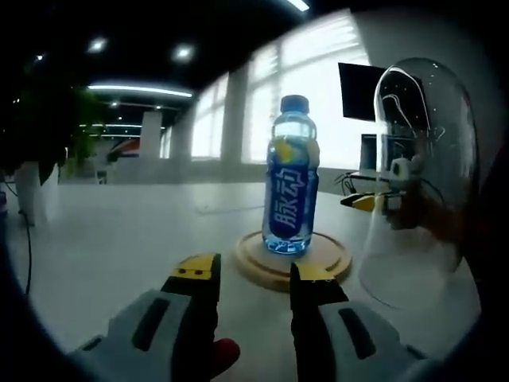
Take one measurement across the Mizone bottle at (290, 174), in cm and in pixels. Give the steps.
True size ~ 6.5 cm
Opposite edges: (266, 173), (318, 176)
Size in pixels = sqrt((318 - 266)**2 + (176 - 173)**2) = 52 px
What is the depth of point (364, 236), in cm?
30.0
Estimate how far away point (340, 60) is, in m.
1.110
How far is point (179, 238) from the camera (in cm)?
27.3
